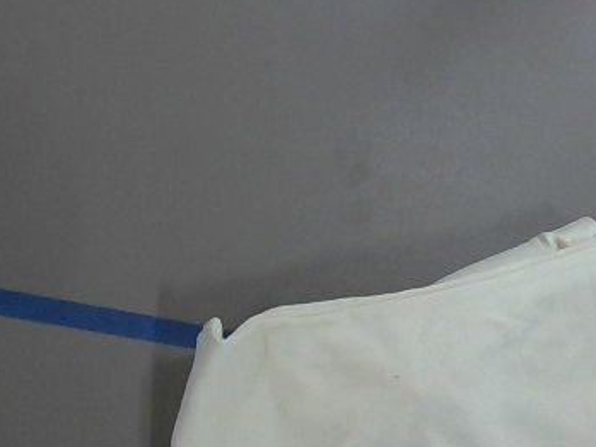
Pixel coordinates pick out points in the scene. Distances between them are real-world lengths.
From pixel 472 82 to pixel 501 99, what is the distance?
0.018m

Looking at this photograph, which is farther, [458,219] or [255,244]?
[458,219]

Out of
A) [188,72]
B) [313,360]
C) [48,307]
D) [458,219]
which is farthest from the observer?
[458,219]

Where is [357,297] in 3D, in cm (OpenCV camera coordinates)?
(2.6, 3.2, 34.2)

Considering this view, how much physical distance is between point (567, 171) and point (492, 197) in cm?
5.0

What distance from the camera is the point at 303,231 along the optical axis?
13.61 inches

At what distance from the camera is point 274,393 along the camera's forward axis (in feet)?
1.048

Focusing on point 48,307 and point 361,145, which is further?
point 361,145

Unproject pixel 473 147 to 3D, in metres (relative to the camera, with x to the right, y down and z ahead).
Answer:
(0.087, -0.037, 0.388)

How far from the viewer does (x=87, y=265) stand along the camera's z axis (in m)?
0.312

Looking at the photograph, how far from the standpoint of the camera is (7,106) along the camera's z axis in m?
0.319

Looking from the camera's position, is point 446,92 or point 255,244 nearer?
point 255,244

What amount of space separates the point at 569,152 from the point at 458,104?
0.066 m

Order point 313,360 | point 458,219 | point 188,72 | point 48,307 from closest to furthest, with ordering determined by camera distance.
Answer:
point 48,307 → point 313,360 → point 188,72 → point 458,219

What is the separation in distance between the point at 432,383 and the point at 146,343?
0.123m

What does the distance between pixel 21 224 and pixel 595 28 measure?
324mm

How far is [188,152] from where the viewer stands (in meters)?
0.339

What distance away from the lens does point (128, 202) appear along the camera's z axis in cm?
32.4

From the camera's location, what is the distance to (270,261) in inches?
13.27

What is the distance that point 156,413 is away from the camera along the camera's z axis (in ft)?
1.004

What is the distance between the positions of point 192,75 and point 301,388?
14.3cm

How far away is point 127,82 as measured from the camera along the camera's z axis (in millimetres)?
339

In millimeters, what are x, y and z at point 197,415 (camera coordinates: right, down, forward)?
(-38, 73, 304)
